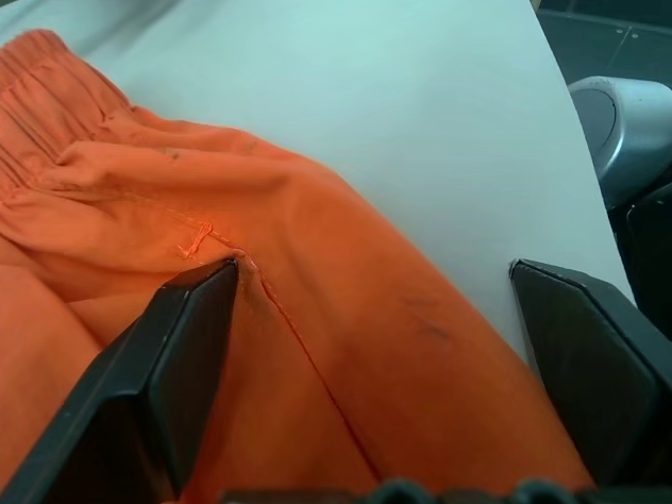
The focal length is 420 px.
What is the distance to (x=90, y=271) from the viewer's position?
0.345ft

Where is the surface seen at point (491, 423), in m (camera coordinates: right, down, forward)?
(0.028, 0.031, 0.075)

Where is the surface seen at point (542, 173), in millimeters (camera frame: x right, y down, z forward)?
(58, -22, 119)

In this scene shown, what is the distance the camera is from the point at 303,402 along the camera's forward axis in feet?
0.28

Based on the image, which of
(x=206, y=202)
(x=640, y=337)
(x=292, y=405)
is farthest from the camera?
(x=206, y=202)

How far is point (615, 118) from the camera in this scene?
0.902 ft

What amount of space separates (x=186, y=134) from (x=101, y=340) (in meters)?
0.06

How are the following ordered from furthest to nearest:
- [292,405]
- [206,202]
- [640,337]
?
1. [206,202]
2. [292,405]
3. [640,337]

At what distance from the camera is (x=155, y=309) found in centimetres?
7.1

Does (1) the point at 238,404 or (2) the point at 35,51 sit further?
(2) the point at 35,51

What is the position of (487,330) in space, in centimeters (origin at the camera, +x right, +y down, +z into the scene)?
(3.0, 1.5, 8.4)

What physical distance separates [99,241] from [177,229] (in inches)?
0.76

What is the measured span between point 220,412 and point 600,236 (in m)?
0.10

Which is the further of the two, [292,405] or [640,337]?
[292,405]

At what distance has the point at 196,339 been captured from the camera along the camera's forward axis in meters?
0.07

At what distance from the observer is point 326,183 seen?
0.333 ft

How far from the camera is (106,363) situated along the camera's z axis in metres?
0.06

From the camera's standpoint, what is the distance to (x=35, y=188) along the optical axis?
114 millimetres

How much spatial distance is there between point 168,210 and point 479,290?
0.269 feet

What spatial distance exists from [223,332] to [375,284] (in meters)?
0.03

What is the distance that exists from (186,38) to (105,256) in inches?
4.76

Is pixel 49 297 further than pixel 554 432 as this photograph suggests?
Yes

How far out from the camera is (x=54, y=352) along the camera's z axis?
8.5 centimetres
